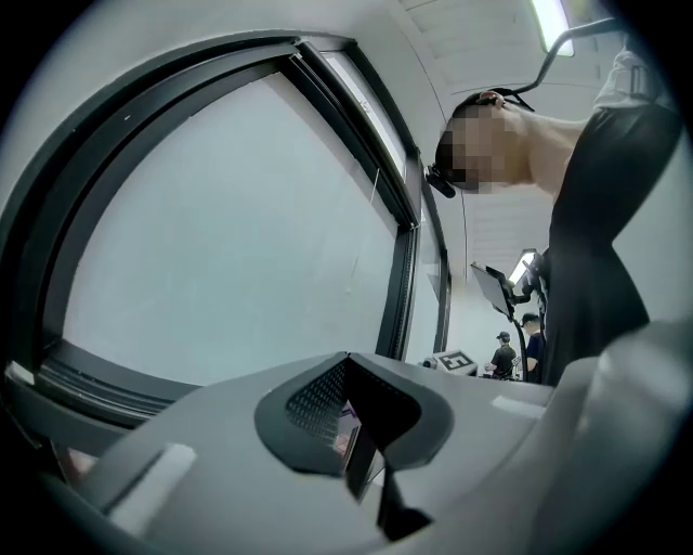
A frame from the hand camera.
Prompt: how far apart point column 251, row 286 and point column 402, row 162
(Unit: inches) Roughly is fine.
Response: approximately 51 inches

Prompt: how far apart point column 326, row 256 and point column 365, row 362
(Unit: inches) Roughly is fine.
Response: approximately 14 inches

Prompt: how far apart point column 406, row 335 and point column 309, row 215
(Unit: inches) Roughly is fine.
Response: approximately 23 inches

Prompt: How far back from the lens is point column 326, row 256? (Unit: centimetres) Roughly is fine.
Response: approximately 41 centimetres

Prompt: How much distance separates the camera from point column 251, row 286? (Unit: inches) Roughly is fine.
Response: approximately 11 inches

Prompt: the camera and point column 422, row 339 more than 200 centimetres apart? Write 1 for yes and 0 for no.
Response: 0

